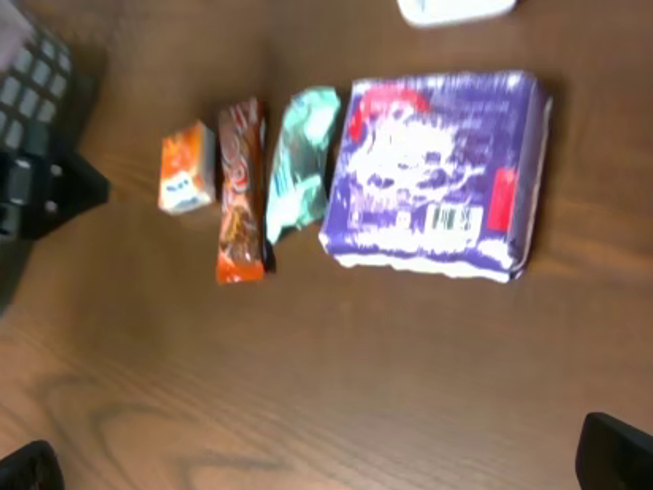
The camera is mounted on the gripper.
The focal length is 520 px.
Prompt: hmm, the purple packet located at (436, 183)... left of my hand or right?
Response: Right

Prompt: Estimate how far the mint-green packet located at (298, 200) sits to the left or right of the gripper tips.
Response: Left: 0.2 inches

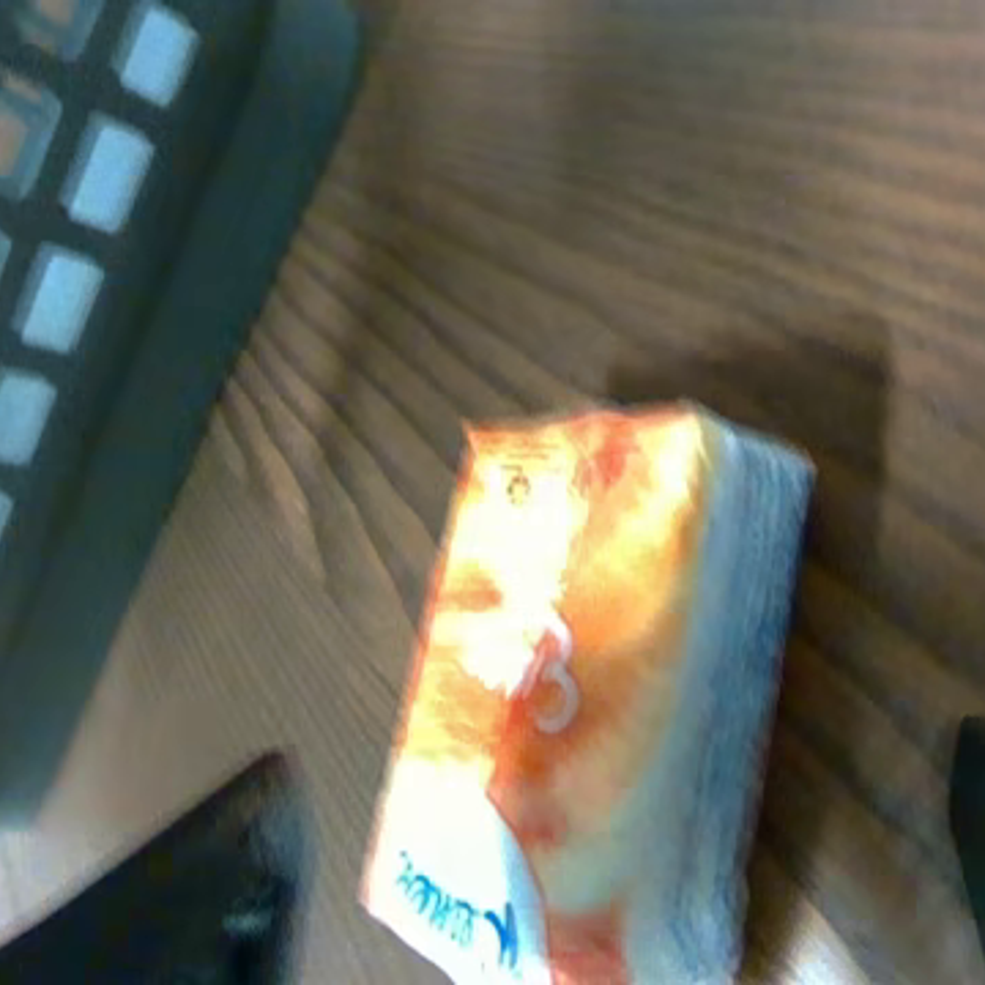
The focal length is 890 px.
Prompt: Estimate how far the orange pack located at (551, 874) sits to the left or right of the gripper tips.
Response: Left: 0.2 inches

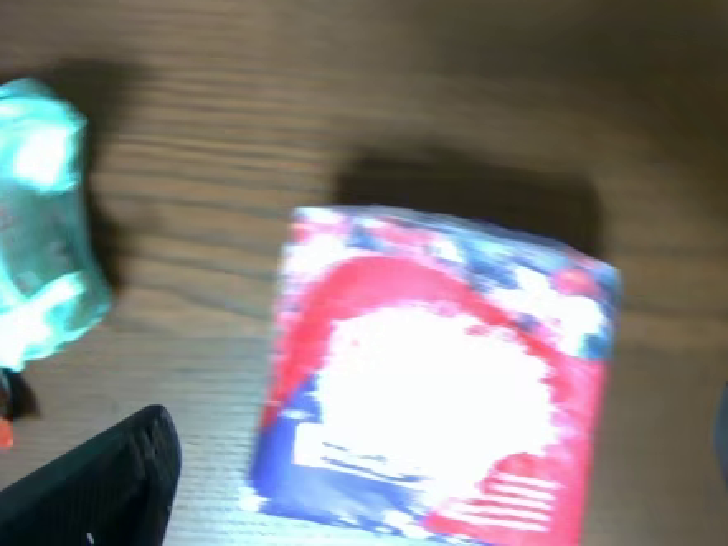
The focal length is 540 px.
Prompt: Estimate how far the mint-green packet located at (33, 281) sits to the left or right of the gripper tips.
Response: Left: 6.1 inches

